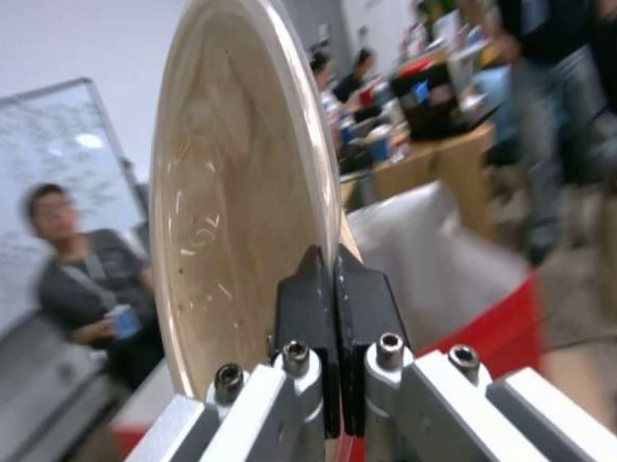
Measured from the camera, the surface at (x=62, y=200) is 1.47 m away.
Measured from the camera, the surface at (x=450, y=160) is 1.70 m away.
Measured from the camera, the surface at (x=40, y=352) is 2.11 m away.
